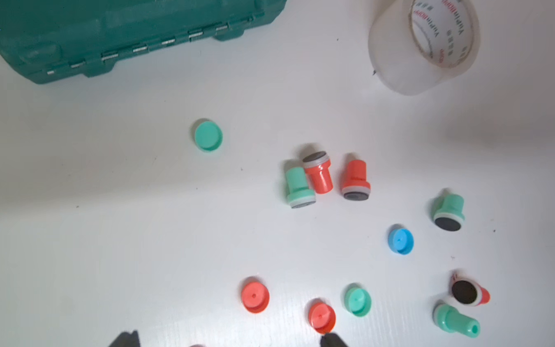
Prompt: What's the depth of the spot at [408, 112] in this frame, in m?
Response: The camera is 0.35 meters from the spot at [408, 112].

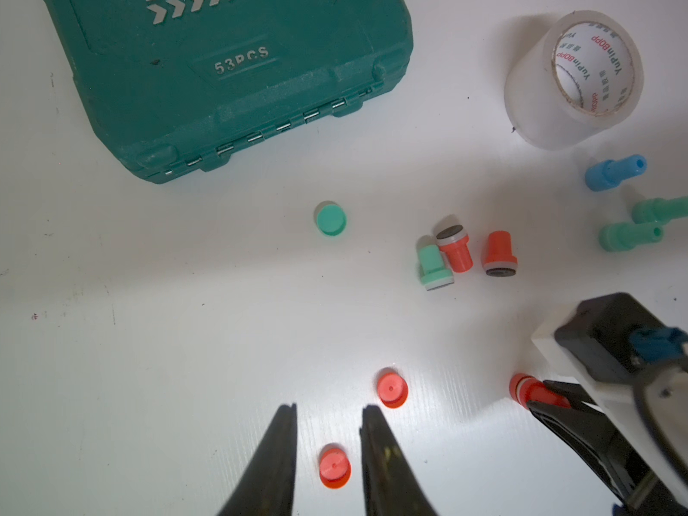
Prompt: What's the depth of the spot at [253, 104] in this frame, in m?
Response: The camera is 0.20 meters from the spot at [253, 104].

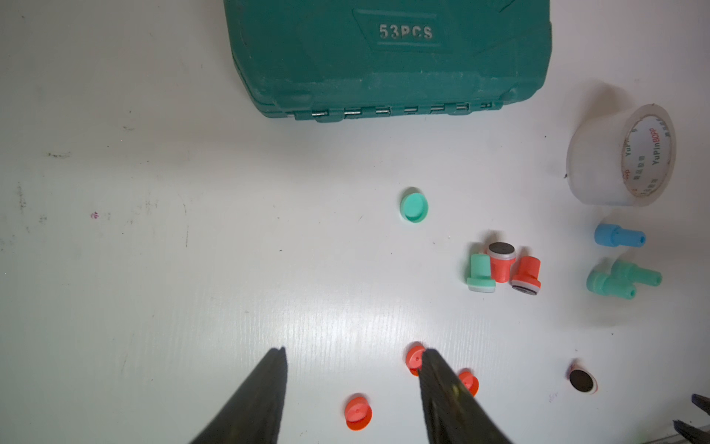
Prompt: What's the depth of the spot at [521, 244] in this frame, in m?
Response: The camera is 0.28 meters from the spot at [521, 244].

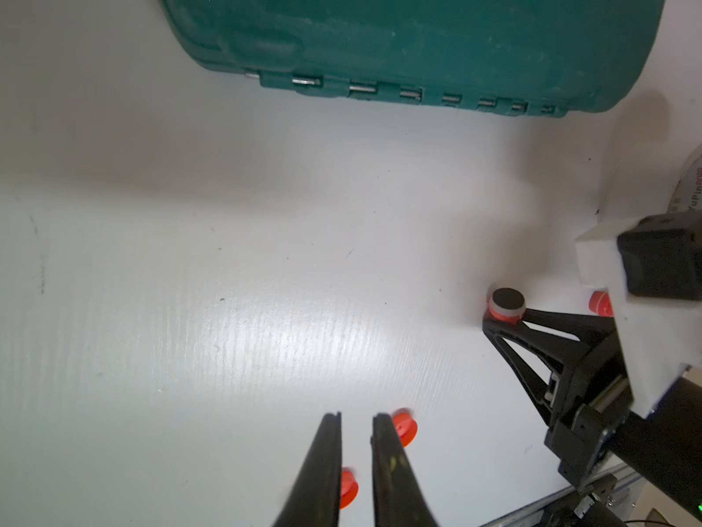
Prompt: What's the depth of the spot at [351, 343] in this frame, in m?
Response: The camera is 0.20 meters from the spot at [351, 343].

